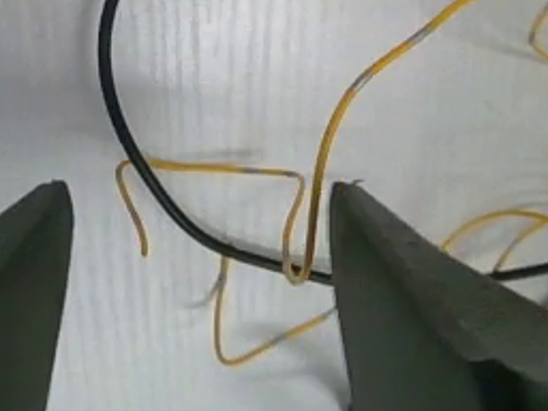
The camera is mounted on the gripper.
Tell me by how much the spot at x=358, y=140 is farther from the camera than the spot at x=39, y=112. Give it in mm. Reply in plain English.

Close to 33 millimeters.

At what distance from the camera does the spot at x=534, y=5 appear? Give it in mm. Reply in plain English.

The depth is 246 millimeters.

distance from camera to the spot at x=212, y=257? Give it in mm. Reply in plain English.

About 233 millimeters.

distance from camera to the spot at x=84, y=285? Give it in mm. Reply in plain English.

Somewhere near 222 millimeters.

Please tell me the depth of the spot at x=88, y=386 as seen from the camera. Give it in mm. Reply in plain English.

Roughly 231 millimeters from the viewpoint.

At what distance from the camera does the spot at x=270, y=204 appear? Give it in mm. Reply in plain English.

Around 234 millimeters.

